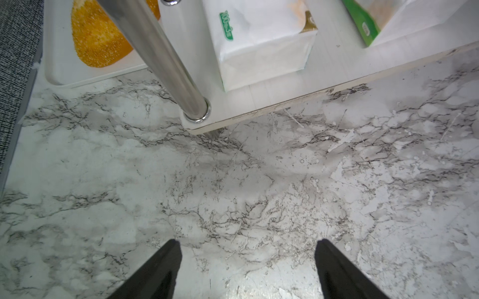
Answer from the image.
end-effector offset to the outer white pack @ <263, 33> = right: 15 millimeters, up: 106 millimeters, forward: 94 millimeters
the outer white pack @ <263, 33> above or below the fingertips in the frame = above
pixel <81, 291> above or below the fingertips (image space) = below
